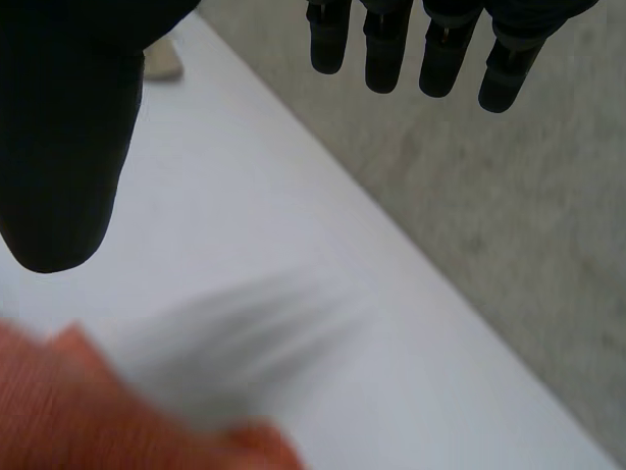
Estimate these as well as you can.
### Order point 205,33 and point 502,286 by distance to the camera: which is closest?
Point 502,286, by the look of it.

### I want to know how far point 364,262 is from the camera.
It's about 53.5 cm away.

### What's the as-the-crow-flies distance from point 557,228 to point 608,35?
My estimate is 24.4 cm.

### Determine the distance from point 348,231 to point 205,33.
The distance is about 55.2 cm.

